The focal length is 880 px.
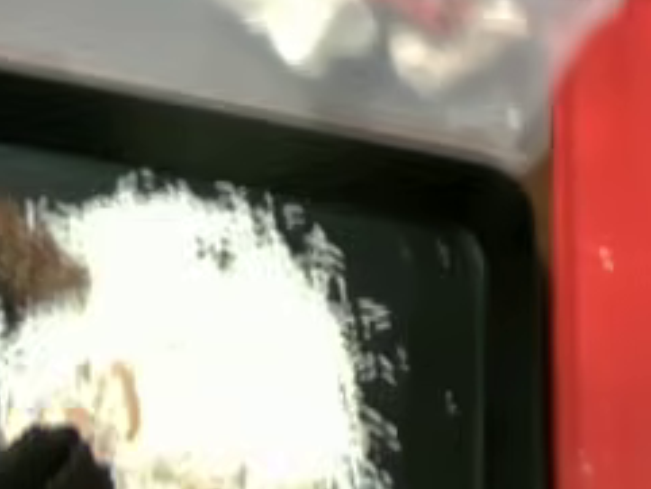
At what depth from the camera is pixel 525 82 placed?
36.5 centimetres

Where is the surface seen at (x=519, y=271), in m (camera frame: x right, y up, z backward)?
(0.076, -0.011, -0.337)

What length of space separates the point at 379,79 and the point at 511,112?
2.46 inches

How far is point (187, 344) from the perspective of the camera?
13.05 inches

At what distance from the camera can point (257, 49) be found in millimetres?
369

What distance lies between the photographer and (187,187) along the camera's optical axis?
368 millimetres

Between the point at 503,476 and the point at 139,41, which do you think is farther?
the point at 139,41

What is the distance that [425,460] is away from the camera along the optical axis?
0.32m

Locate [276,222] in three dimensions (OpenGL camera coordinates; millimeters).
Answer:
(-18, 9, -365)

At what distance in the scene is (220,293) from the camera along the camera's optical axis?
0.34m

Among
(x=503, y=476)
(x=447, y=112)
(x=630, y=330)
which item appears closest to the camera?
(x=503, y=476)

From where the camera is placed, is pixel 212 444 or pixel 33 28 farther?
pixel 33 28

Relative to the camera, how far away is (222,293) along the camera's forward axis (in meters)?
0.34

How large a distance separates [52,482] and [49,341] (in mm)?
239

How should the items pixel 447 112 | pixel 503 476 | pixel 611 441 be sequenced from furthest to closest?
pixel 447 112, pixel 611 441, pixel 503 476

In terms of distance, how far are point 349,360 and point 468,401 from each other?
1.86 inches

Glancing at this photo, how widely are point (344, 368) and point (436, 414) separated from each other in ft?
0.12

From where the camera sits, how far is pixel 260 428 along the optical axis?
31.9 centimetres

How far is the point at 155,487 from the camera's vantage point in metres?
0.31

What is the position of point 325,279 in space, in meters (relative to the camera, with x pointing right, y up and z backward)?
(0.002, -0.013, -0.354)

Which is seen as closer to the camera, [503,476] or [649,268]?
[503,476]

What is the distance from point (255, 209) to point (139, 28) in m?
0.09

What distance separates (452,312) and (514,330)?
0.110 ft
